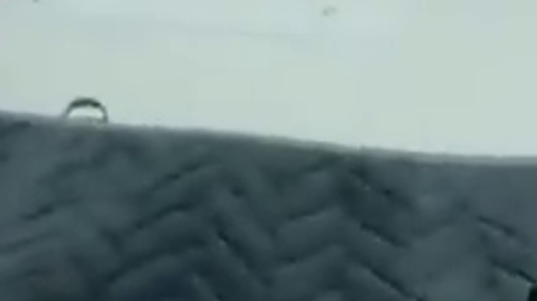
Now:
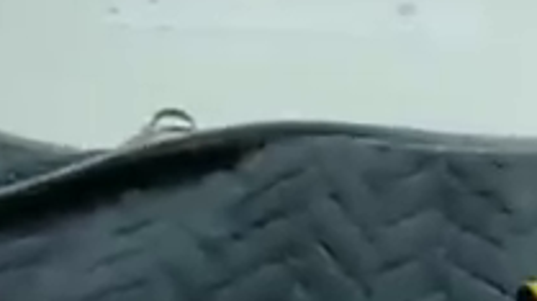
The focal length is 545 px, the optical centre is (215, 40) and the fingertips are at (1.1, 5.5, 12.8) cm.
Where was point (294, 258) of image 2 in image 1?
[195, 250]
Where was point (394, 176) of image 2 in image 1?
[296, 173]
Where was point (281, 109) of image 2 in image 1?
[192, 104]
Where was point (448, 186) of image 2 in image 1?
[350, 185]
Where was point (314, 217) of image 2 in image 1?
[216, 210]
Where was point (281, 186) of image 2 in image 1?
[186, 179]
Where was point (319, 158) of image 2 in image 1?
[225, 153]
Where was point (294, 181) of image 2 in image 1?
[198, 174]
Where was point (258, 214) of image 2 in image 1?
[161, 206]
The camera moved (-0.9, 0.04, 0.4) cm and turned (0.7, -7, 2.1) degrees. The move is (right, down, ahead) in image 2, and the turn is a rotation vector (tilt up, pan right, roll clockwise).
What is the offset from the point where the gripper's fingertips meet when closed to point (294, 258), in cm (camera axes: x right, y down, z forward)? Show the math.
Same point in image 1: (195, 250)
Lens distortion: too large to triangulate
Depth: about 16.7 cm
Right of the camera: about 2.6 cm
Down from the camera: about 7.1 cm
From the fingertips = (right, down, depth) - fingertips = (2.6, 7.1, 16.7) - (1.1, 5.5, 12.8) = (1.5, 1.6, 3.9) cm
Between the fingers? no
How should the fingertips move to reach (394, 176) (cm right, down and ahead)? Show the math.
Same point in image 1: (296, 173)
Lens distortion: too large to triangulate
Depth: about 19.4 cm
Right of the camera: about 6.8 cm
Down from the camera: about 5.1 cm
From the fingertips = (right, down, depth) - fingertips = (6.8, 5.1, 19.4) - (1.1, 5.5, 12.8) = (5.7, -0.4, 6.6) cm
Between the fingers? no
